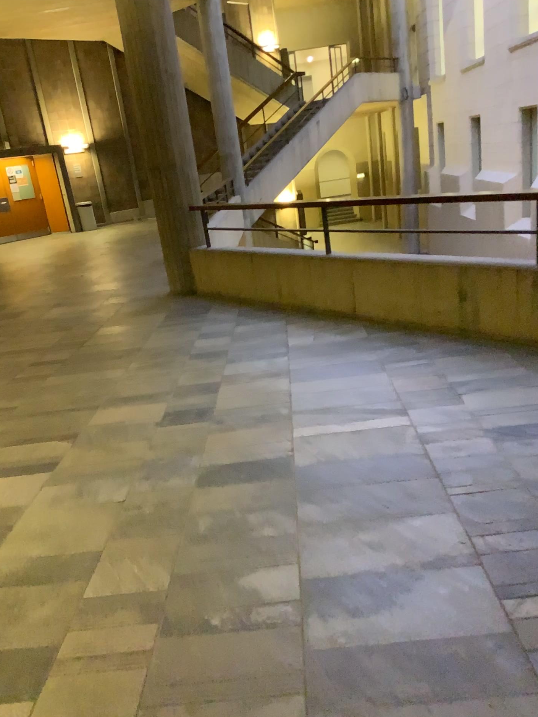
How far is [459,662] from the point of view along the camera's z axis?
65.0 inches

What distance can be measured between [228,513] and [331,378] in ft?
4.76

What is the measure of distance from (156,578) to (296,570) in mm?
498

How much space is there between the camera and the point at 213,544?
2299mm

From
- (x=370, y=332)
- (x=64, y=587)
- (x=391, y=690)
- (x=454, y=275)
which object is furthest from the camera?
(x=370, y=332)

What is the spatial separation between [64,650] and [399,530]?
1.19 meters

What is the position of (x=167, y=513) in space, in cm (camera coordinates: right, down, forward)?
(-42, 65, 255)

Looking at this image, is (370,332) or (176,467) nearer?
(176,467)

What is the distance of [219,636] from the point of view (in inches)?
72.6

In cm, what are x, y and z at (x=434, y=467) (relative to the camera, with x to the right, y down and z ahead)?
(71, 47, 260)

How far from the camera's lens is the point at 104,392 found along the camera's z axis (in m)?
4.03

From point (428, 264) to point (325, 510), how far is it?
2.47 m

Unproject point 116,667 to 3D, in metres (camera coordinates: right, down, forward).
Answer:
(-0.45, 0.90, 1.78)

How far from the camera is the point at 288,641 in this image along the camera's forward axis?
1.79 meters

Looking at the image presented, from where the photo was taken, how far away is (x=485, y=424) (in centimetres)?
290

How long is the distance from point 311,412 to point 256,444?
409 millimetres

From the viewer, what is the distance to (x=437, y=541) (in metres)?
2.14

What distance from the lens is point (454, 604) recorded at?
185 centimetres

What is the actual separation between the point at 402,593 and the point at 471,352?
7.48ft

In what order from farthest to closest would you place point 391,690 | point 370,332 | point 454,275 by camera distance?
point 370,332 → point 454,275 → point 391,690

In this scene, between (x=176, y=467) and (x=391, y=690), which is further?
(x=176, y=467)

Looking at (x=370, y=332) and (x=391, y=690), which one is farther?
(x=370, y=332)

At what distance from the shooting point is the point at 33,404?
4.00m
